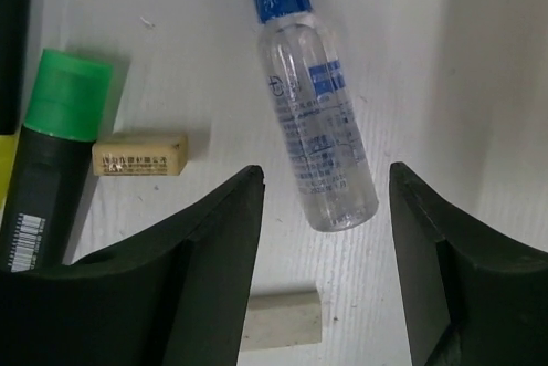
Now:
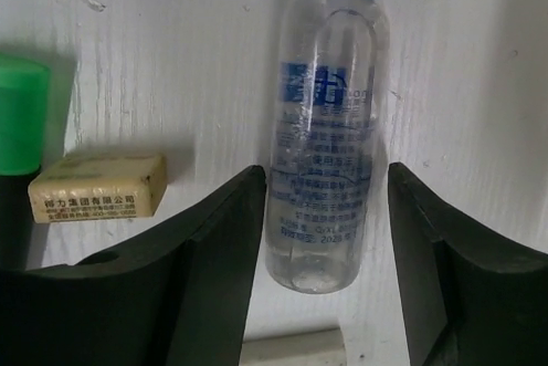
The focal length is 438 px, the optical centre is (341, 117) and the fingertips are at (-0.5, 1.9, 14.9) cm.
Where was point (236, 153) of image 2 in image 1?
[241, 138]
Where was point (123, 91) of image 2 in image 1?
[161, 87]
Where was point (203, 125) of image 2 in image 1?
[218, 115]
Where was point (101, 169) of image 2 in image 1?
[143, 139]
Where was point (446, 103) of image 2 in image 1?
[402, 107]
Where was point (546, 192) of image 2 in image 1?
[483, 184]
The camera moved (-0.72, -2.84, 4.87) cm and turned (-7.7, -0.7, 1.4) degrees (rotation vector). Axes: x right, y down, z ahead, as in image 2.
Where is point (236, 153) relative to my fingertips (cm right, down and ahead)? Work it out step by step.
Same point in image 1: (241, 138)
Lens distortion: small
Without the rotation = (241, 138) rotated by (7.7, 0.7, -1.4) degrees = (246, 81)
Parallax in y = 81 - 153 = -72 px
Pixels from centre = 81 - 117 = -36 px
Depth = (focal length * move down - pixels from centre * move ahead) / parallax = (438 * (-2.84) - (-36) * 4.87) / (-72) = (-1243.92 - (-175.32)) / (-72) = -1068.6 / (-72) = 14.8 cm
Right of the camera = (x - centre x) * depth / focal length = (236 - 341) * 14.8 / 438 = -3.5 cm
Down from the camera = (y - centre y) * depth / focal length = (153 - 117) * 14.8 / 438 = 1.2 cm
Offset = (right, down, depth) - fingertips = (-3.5, 1.2, 14.8) - (-0.5, 1.9, 14.9) = (-3.0, -0.7, -0.1) cm
Between the fingers? maybe
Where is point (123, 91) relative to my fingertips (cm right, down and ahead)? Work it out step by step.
Same point in image 1: (161, 87)
Lens distortion: small
Without the rotation = (161, 87) rotated by (7.7, 0.7, -1.4) degrees = (163, 32)
Parallax in y = 32 - 91 = -59 px
Pixels from centre = 32 - 117 = -85 px
Depth = (focal length * move down - pixels from centre * move ahead) / parallax = (438 * (-2.84) - (-85) * 4.87) / (-59) = (-1243.92 - (-413.95)) / (-59) = -829.97 / (-59) = 14.1 cm
Right of the camera = (x - centre x) * depth / focal length = (123 - 341) * 14.1 / 438 = -7.0 cm
Down from the camera = (y - centre y) * depth / focal length = (91 - 117) * 14.1 / 438 = -0.8 cm
Offset = (right, down, depth) - fingertips = (-7.0, -0.8, 14.1) - (-0.5, 1.9, 14.9) = (-6.5, -2.7, -0.8) cm
Between the fingers? no
